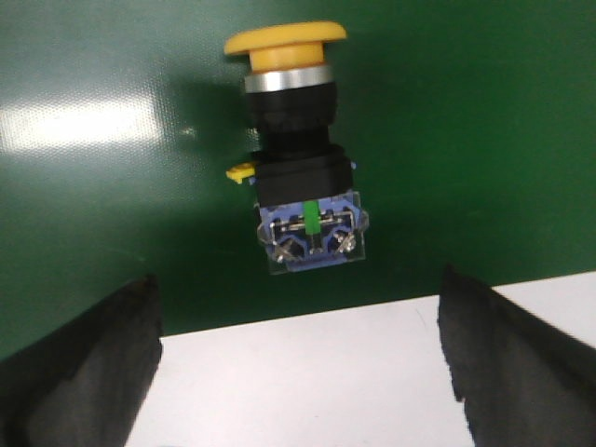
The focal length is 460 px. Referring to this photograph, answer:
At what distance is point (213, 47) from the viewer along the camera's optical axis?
0.528 feet

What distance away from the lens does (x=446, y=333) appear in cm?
10.6

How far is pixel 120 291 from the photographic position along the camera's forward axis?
0.098 m

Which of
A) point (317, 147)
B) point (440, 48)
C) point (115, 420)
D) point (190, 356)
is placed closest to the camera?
point (115, 420)

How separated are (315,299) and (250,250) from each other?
33mm

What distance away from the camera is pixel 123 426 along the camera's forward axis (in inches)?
3.48

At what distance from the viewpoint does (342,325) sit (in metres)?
0.250

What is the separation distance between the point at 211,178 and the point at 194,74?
0.123 ft

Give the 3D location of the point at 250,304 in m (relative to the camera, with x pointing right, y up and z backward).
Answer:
(-0.019, -0.041, -0.181)

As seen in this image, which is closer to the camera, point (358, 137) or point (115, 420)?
point (115, 420)

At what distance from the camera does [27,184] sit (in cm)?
16.0

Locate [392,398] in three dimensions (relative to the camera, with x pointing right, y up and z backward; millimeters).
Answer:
(53, -111, -261)

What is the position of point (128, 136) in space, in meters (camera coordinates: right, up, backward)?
(-0.060, 0.024, -0.162)

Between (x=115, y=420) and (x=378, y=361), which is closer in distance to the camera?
(x=115, y=420)

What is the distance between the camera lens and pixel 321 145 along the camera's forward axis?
15.1cm

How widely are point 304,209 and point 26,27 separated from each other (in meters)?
0.109

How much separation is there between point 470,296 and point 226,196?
101mm

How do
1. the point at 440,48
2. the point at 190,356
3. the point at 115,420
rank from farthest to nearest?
the point at 190,356 > the point at 440,48 > the point at 115,420

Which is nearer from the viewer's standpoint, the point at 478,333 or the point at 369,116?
the point at 478,333

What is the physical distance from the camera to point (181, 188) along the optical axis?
16.8cm

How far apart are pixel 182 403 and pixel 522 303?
0.198 m

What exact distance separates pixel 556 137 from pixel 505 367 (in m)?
0.136

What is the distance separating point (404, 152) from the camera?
17.9 centimetres
